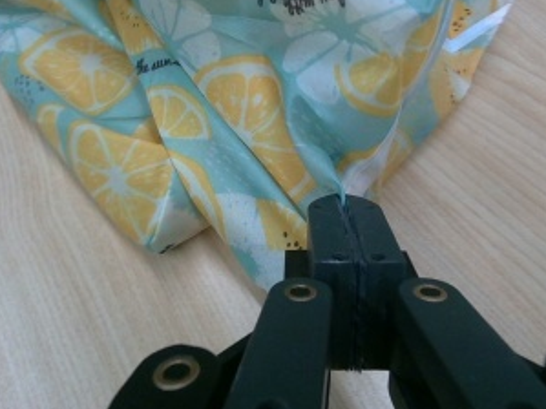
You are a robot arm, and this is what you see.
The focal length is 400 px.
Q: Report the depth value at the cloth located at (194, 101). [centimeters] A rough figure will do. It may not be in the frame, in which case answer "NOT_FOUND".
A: 15
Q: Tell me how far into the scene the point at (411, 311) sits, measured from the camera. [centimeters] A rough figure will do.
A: 6
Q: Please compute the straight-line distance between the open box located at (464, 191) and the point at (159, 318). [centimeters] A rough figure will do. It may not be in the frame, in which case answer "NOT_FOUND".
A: NOT_FOUND
